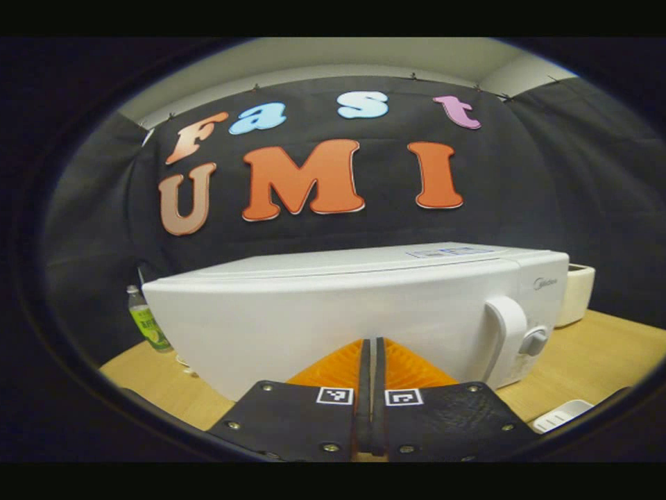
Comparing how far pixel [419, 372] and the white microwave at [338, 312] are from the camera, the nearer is pixel [419, 372].
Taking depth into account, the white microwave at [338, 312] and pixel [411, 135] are 53.8 cm apart.
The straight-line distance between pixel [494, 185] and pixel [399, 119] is 30.9 cm.
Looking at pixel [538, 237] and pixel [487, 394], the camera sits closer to pixel [487, 394].
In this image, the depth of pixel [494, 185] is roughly 42.1 cm.
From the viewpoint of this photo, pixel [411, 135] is 46.5 cm away.
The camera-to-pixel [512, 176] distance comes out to 39.7 cm.
